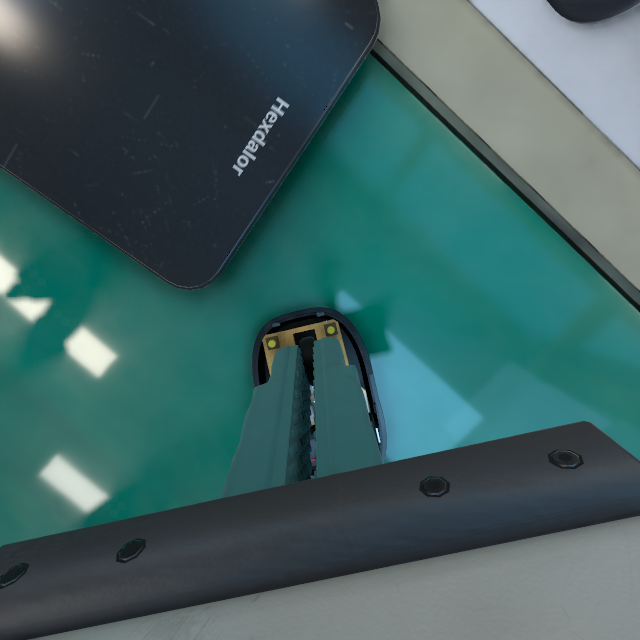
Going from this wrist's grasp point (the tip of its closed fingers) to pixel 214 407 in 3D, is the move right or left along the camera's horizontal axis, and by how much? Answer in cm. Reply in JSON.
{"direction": "left", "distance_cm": 5.6}

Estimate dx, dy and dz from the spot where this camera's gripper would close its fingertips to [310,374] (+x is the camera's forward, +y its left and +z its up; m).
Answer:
(-0.004, 0.001, -0.003)

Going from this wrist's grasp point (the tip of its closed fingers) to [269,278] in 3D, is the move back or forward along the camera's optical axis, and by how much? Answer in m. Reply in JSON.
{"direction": "forward", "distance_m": 0.036}

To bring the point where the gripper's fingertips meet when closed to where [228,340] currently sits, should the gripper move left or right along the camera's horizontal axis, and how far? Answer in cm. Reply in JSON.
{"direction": "left", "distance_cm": 4.7}

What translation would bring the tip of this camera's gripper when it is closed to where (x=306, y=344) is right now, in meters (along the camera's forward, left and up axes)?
(-0.001, 0.002, 0.010)

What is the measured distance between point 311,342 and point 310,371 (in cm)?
1.3

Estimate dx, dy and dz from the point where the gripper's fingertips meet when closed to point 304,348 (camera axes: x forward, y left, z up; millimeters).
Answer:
(-3, 3, 8)

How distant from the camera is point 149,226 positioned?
0.201m

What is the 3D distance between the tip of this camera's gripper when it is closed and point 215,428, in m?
0.083

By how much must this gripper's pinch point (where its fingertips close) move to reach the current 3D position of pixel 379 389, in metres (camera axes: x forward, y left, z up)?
(0.041, -0.037, -0.018)

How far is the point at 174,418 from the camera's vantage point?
0.756 feet

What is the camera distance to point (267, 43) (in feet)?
0.623

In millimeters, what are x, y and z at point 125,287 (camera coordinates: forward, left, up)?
(223, 107, 18)

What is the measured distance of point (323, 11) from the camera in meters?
0.188

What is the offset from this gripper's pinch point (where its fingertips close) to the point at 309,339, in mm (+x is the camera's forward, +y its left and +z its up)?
(1, 1, 12)

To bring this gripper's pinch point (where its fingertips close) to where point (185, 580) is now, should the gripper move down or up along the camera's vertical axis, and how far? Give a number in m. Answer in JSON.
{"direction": "down", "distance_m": 0.016}

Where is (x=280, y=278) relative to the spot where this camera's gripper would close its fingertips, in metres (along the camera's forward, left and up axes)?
(0.035, 0.018, 0.044)

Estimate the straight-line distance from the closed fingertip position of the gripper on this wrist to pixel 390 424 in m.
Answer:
0.072

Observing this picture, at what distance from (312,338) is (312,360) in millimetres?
12
